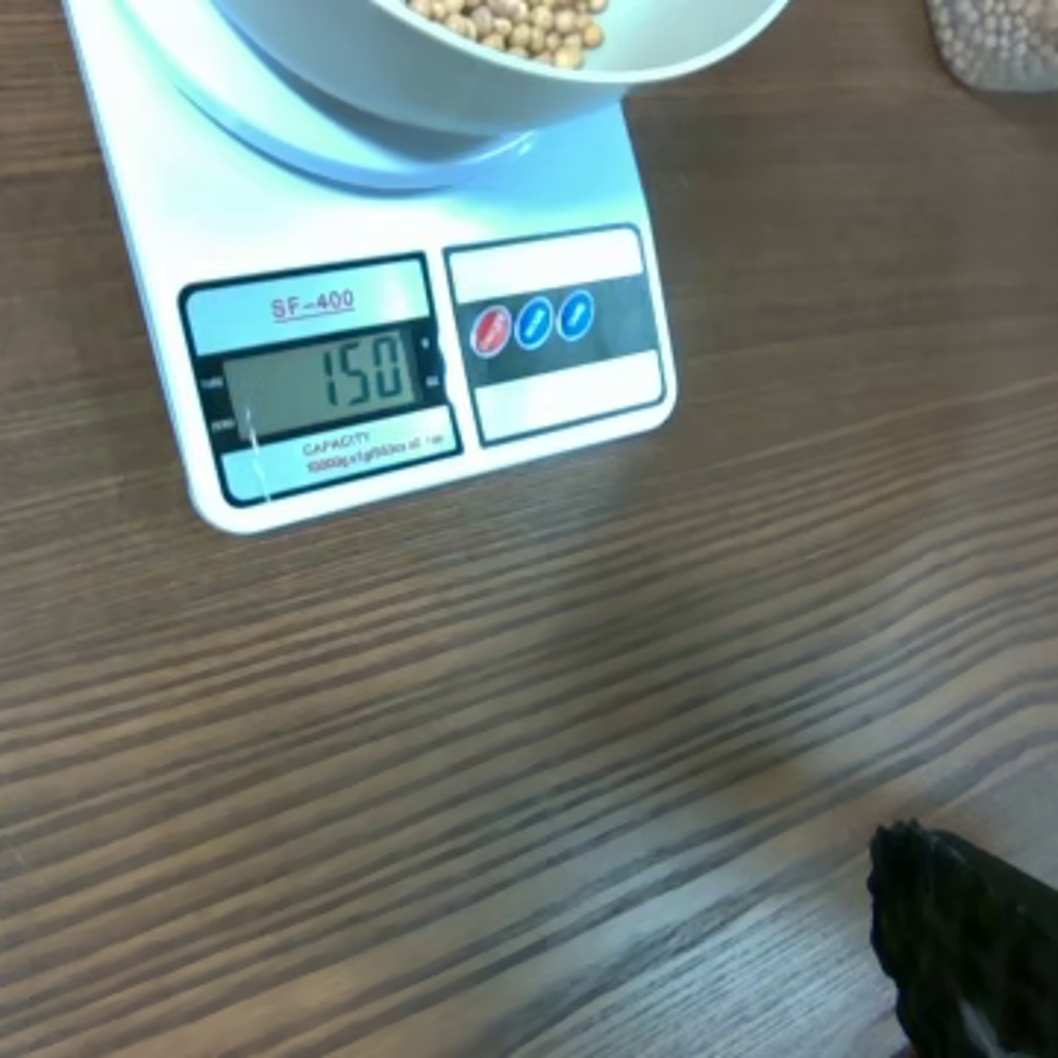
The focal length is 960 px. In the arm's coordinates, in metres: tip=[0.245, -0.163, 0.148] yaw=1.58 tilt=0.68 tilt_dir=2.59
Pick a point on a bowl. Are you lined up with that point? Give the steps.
Bowl: pixel (357, 45)
Going straight down, the gripper lands at: (198, 725)
Error right in the picture ~ 0.011 m
Error up in the picture ~ 0.137 m
Picture right, in the arm's axes = (cos(yaw), sin(yaw)) = (cos(1.58), sin(1.58)) = (-0.009, 1.000)
Picture up, in the arm's axes = (-sin(yaw), cos(yaw)) = (-1.000, -0.009)
Move = error right * picture right + error up * picture up = 0.011 * (-0.009, 1.000) + 0.137 * (-1.000, -0.009) = (-0.137, 0.010) m
Target = tip + move = (0.245, -0.163) + (-0.137, 0.010) = (0.108, -0.153) m
Distance to move = sqrt((-0.137)**2 + 0.010**2) = 0.137 m
Lined up (within 0.02 m)? 0.137 >= 0.02, so no
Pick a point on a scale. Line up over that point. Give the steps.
Scale: pixel (404, 283)
Going straight down, the gripper lands at: (198, 725)
Error right in the picture ~ 0.045 m
Error up in the picture ~ 0.117 m
Picture right, in the arm's axes = (cos(yaw), sin(yaw)) = (cos(1.58), sin(1.58)) = (-0.009, 1.000)
Picture up, in the arm's axes = (-sin(yaw), cos(yaw)) = (-1.000, -0.009)
Move = error right * picture right + error up * picture up = 0.045 * (-0.009, 1.000) + 0.117 * (-1.000, -0.009) = (-0.117, 0.044) m
Target = tip + move = (0.245, -0.163) + (-0.117, 0.044) = (0.128, -0.119) m
Distance to move = sqrt((-0.117)**2 + 0.044**2) = 0.125 m
Lined up before the move (within 0.02 m)? 0.125 >= 0.02, so no
